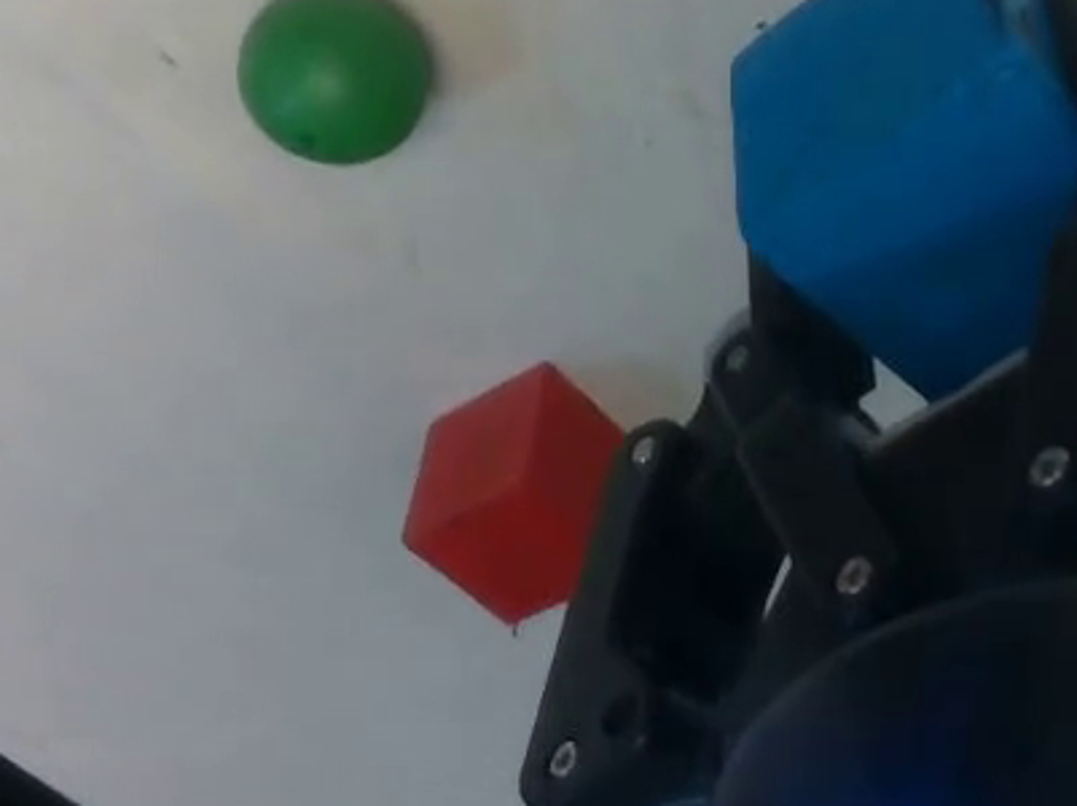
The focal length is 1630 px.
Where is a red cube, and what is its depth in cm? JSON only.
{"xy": [514, 487], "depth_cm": 46.1}
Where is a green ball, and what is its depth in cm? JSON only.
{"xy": [337, 68], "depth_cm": 38.0}
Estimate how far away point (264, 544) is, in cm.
56.0
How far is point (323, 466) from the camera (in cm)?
53.1
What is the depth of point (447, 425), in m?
0.506
